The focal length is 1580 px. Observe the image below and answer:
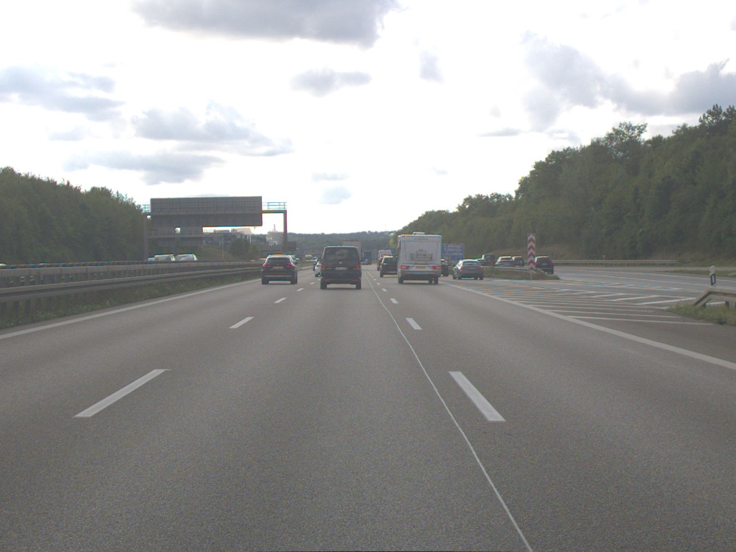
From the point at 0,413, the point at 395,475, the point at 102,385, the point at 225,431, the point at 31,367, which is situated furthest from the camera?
the point at 31,367

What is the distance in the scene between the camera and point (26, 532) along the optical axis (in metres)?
8.64

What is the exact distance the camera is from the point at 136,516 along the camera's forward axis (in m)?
9.12

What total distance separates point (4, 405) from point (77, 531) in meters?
7.28

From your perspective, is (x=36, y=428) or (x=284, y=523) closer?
(x=284, y=523)

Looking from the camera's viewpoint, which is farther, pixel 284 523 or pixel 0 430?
pixel 0 430

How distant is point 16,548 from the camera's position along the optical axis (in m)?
8.11

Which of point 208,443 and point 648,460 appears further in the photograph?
point 208,443

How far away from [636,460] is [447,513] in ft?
9.02

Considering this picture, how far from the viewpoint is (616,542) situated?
27.7ft

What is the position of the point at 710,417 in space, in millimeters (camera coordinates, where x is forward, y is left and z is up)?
(15167, -3303, -1358)

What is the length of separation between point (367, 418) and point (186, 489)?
452 centimetres

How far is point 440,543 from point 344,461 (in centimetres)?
329

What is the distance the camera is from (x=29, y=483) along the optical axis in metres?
10.4

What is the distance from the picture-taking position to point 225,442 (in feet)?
41.6

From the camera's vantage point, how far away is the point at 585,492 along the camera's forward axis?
10.1 metres

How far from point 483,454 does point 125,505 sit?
352cm

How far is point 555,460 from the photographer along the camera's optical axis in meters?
11.8

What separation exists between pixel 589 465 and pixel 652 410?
14.8ft

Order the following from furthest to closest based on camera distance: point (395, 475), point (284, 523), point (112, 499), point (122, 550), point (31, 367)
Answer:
1. point (31, 367)
2. point (395, 475)
3. point (112, 499)
4. point (284, 523)
5. point (122, 550)

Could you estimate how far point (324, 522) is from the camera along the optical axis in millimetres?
9109

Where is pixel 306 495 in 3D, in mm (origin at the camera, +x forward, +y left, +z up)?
(9973, 389, -1381)

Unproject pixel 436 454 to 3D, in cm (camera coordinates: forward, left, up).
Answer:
(1223, -54, -137)
